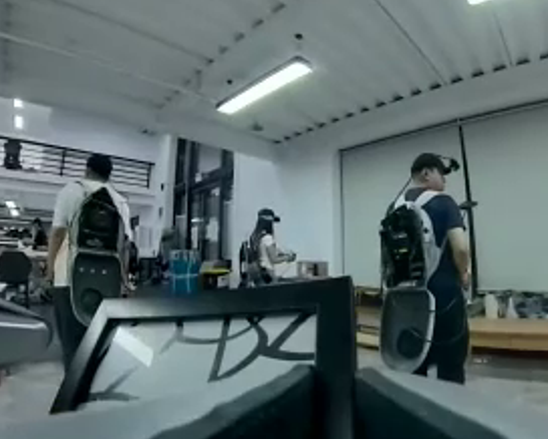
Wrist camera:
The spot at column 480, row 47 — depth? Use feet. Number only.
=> 7.7
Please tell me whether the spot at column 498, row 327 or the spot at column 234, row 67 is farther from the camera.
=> spot at column 234, row 67
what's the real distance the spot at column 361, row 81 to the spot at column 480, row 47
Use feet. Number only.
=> 4.5
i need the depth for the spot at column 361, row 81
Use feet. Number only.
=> 10.7
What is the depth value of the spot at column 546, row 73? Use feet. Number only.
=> 7.5
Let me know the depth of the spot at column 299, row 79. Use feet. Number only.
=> 10.8
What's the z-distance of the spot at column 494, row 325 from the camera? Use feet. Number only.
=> 7.6
